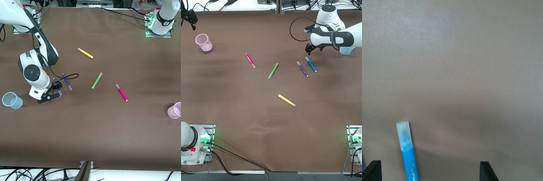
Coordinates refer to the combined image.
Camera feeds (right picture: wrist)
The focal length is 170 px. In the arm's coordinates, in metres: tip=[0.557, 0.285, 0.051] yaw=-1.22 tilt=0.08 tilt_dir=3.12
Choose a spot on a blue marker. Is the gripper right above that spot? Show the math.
Blue marker: at (410, 163)
Going straight down, the gripper lands at: (436, 142)
Error right in the image ≈ -0.033 m
Error up in the image ≈ -0.025 m
Image right, in the arm's axes = (cos(yaw), sin(yaw)) = (cos(-1.22), sin(-1.22)) = (0.344, -0.939)
Image up, in the arm's axes = (-sin(yaw), cos(yaw)) = (0.939, 0.344)
Move = error right × image right + error up × image up = -0.033 × (0.344, -0.939) + (-0.025) × (0.939, 0.344) = (-0.035, 0.022) m
Target = tip + move = (0.557, 0.285) + (-0.035, 0.022) = (0.522, 0.307) m
Length of the move = √((-0.035)² + 0.022²) = 0.041 m
Lined up (within 0.02 m)? 0.041 ≥ 0.02, so no
